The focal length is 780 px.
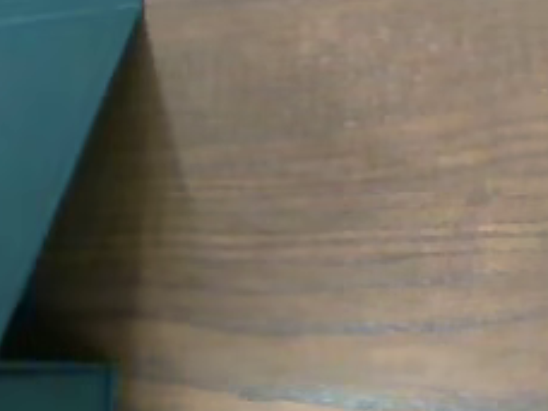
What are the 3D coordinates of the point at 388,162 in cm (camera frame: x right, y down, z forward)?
(4.8, -1.8, 32.1)

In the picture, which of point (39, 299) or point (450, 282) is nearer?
point (450, 282)

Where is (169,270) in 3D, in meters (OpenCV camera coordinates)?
(-0.045, 0.028, 0.348)

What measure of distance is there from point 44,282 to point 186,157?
8.8 cm

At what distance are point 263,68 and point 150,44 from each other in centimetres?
6.1

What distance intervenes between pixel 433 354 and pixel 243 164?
0.376 feet

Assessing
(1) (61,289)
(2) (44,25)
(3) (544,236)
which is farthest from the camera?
(2) (44,25)

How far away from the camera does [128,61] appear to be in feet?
1.230

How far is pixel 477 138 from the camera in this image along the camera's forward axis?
0.309m

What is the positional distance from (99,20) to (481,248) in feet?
0.690

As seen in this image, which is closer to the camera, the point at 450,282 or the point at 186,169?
the point at 450,282

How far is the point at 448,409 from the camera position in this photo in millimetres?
296

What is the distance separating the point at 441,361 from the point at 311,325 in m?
0.054

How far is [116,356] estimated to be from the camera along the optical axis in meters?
0.350

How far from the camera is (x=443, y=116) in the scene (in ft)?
1.036

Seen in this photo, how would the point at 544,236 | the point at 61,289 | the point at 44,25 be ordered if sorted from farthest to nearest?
1. the point at 44,25
2. the point at 61,289
3. the point at 544,236

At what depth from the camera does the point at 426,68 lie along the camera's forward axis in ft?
1.055

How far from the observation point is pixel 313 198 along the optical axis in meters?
0.330

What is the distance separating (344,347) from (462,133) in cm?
9.8

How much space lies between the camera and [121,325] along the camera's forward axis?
35.2cm

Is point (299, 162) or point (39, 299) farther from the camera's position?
point (39, 299)

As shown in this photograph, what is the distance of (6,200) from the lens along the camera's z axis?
321 millimetres

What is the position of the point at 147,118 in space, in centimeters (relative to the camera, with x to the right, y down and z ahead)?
(-5.7, -4.0, 36.5)
